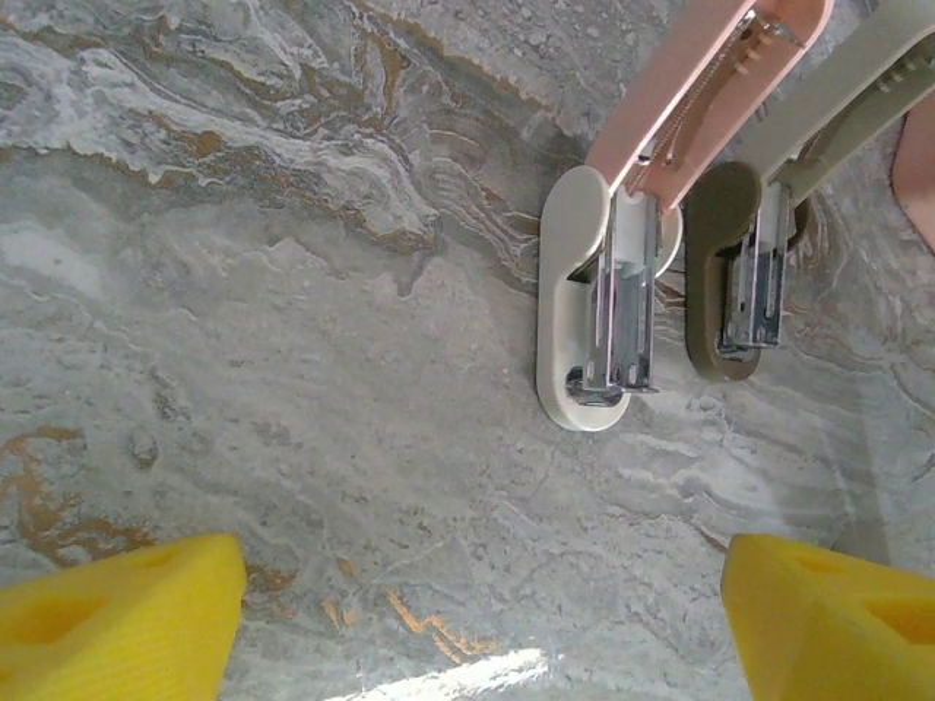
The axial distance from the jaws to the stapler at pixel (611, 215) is 73 millimetres.
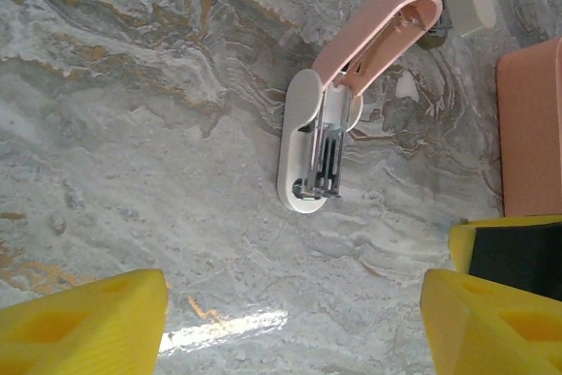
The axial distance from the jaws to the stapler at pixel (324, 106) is 93 millimetres.
